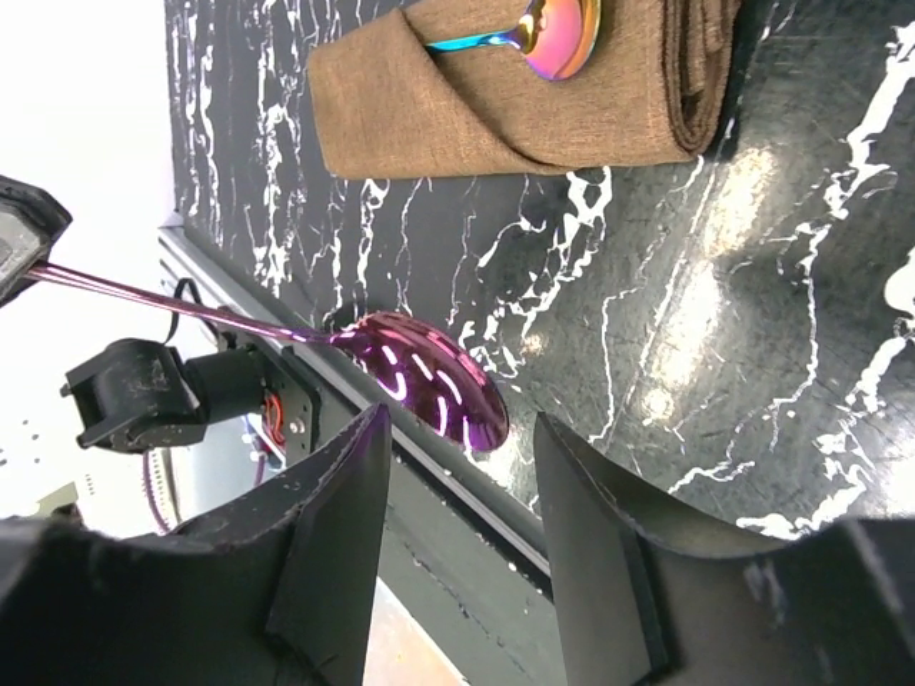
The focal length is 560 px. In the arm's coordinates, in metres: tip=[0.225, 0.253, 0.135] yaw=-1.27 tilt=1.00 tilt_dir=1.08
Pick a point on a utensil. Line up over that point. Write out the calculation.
Utensil: pixel (423, 370)
Spot straight below the gripper: (456, 421)
Error right in the image ≈ -0.007 m
Error up in the image ≈ 0.015 m
Image right, in the arm's axes = (cos(yaw), sin(yaw)) = (cos(-1.27), sin(-1.27)) = (0.296, -0.955)
Image up, in the arm's axes = (-sin(yaw), cos(yaw)) = (0.955, 0.296)
Move = error right × image right + error up × image up = -0.007 × (0.296, -0.955) + 0.015 × (0.955, 0.296) = (0.012, 0.011) m
Target = tip + move = (0.225, 0.253) + (0.012, 0.011) = (0.237, 0.264) m
Length of the move = √(0.012² + 0.011²) = 0.016 m
Lined up before the move (within 0.02 m)? 0.016 < 0.02, so yes
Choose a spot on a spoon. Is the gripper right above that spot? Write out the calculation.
Spoon: pixel (554, 35)
Spot straight below the gripper: (456, 421)
Error right in the image ≈ -0.038 m, after correcting for the viewing angle (in raw pixels, the point is right of the landing spot)
Error up in the image ≈ 0.118 m
Image right, in the arm's axes = (cos(yaw), sin(yaw)) = (cos(-1.27), sin(-1.27)) = (0.296, -0.955)
Image up, in the arm's axes = (-sin(yaw), cos(yaw)) = (0.955, 0.296)
Move = error right × image right + error up × image up = -0.038 × (0.296, -0.955) + 0.118 × (0.955, 0.296) = (0.101, 0.071) m
Target = tip + move = (0.225, 0.253) + (0.101, 0.071) = (0.326, 0.324) m
Length of the move = √(0.101² + 0.071²) = 0.123 m
Lined up (within 0.02 m)? 0.123 ≥ 0.02, so no
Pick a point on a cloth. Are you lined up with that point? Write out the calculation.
Cloth: pixel (402, 113)
Spot straight below the gripper: (456, 421)
Error right in the image ≈ -0.141 m
Error up in the image ≈ 0.106 m
Image right, in the arm's axes = (cos(yaw), sin(yaw)) = (cos(-1.27), sin(-1.27)) = (0.296, -0.955)
Image up, in the arm's axes = (-sin(yaw), cos(yaw)) = (0.955, 0.296)
Move = error right × image right + error up × image up = -0.141 × (0.296, -0.955) + 0.106 × (0.955, 0.296) = (0.059, 0.166) m
Target = tip + move = (0.225, 0.253) + (0.059, 0.166) = (0.284, 0.419) m
Length of the move = √(0.059² + 0.166²) = 0.176 m
Lined up (within 0.02 m)? 0.176 ≥ 0.02, so no
